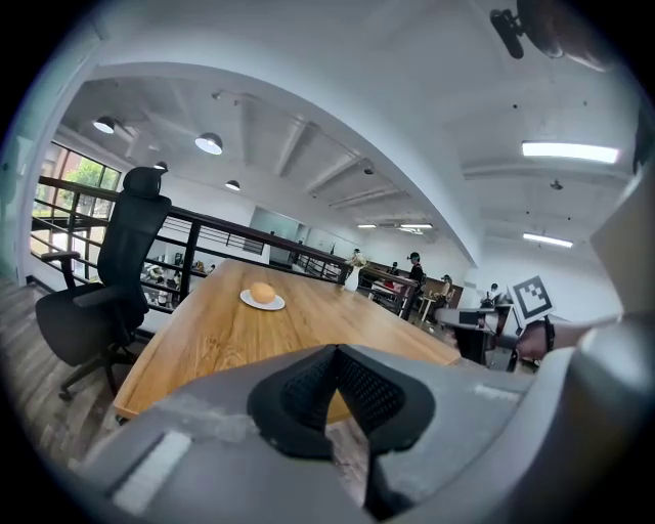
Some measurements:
Q: How far is pixel [315, 304] from me, looking through this camera? (in meters)
A: 0.66 meters
Q: How far into the scene is the bun at [263, 294], counting from the camera? (in meters)
A: 0.46 meters
Q: I'm wondering how far pixel [244, 231] is from pixel [315, 304]. (in meters)
A: 0.75 meters
Q: Estimate the real-world distance between pixel [213, 140] and pixel [429, 209]. (in meters)
A: 3.60 meters
Q: From where this photo was taken, how far away is pixel [213, 140]? (in meters)
A: 1.75 meters
Q: Estimate, in the real 3D scene, the distance from pixel [288, 146] to the bun at [263, 294]. (in meters)
A: 4.85 meters
Q: What depth does the camera see pixel [448, 165] at? (in meters)
A: 2.06 meters
Q: Let me know whether pixel [288, 146] is farther from the camera than 3 meters.
A: yes
